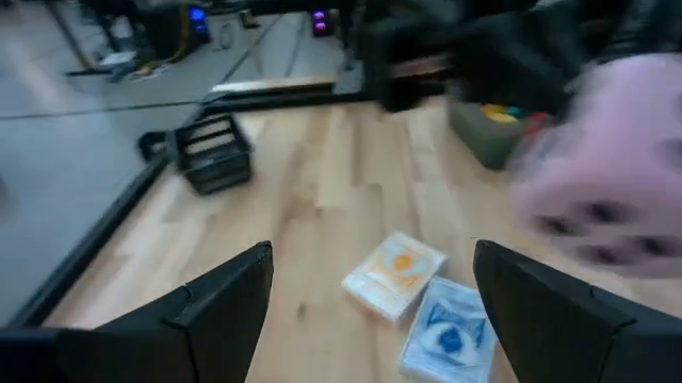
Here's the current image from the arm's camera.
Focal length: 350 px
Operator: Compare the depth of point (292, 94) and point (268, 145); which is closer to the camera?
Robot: point (268, 145)
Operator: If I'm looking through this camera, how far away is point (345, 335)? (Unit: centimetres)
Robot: 31.3cm
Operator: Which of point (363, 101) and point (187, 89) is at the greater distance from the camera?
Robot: point (187, 89)
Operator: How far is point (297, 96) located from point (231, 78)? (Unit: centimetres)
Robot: 305.9cm
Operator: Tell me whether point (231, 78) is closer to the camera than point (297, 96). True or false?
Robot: false
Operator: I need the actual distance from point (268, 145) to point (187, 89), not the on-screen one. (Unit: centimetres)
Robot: 323.8cm
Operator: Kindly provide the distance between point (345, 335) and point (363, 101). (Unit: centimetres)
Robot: 50.4cm
